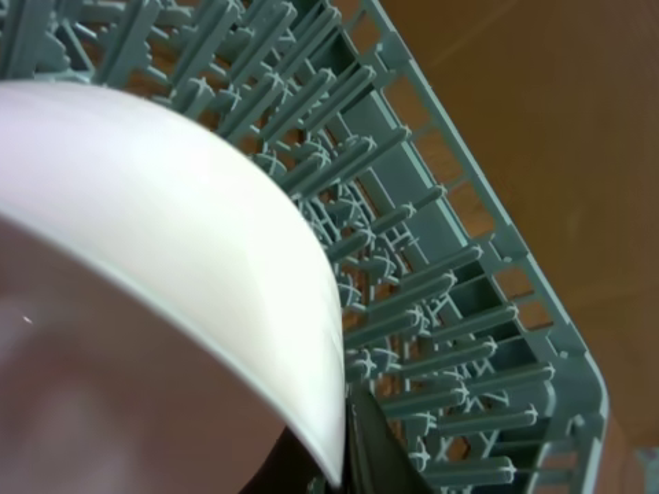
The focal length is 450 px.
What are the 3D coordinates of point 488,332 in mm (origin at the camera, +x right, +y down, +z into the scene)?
(142, 77, 397)

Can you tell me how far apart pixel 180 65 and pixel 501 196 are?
429 millimetres

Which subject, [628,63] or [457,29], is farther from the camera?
[457,29]

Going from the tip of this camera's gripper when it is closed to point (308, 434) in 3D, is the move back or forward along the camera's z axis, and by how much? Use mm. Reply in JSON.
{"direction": "back", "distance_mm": 27}

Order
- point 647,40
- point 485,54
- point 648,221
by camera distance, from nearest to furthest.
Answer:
point 647,40, point 648,221, point 485,54

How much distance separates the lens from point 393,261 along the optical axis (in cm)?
38.6

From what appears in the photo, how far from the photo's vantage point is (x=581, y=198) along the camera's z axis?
1.698 feet

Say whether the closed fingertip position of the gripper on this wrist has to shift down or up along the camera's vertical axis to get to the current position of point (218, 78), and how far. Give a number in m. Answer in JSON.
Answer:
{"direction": "up", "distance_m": 0.160}

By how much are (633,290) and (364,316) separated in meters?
0.386

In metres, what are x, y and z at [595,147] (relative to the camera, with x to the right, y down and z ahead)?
(0.300, -0.112, 0.493)

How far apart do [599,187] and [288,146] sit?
0.375 metres

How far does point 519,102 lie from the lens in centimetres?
52.4

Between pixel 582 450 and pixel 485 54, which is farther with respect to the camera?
pixel 485 54

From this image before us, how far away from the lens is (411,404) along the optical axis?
27.8 centimetres

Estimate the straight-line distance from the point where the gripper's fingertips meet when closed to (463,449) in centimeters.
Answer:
29.9

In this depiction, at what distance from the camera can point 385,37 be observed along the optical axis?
365mm

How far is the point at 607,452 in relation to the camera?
1.720ft

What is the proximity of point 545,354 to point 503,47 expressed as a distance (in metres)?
0.356

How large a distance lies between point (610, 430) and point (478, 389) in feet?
1.044

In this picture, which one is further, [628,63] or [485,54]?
[485,54]

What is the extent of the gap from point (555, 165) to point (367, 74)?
309 mm

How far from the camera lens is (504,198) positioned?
56.9 centimetres

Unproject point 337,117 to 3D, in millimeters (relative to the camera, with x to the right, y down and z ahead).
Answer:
(7, -117, 401)

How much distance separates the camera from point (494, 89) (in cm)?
53.6

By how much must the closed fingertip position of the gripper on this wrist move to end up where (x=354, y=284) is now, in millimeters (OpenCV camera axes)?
(18, -5, 255)

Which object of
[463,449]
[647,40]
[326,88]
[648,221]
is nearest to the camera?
[326,88]

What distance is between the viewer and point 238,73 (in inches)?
13.06
